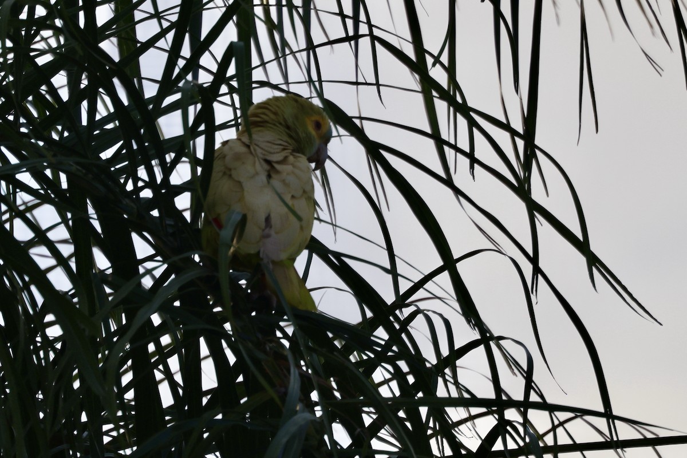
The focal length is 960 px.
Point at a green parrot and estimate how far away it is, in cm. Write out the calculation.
Location: (270, 189)
Endpoints: (268, 288), (280, 97)
Size in the image = √((280 - 268)² + (288 - 97)²) = 191 px
True size ≈ 26.0 cm
Depth = focal length × true size / size in the image = 960 × 26.0 / 191 = 130.7 cm
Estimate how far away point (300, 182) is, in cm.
135.5
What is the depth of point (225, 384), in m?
1.08
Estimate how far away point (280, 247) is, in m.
1.25
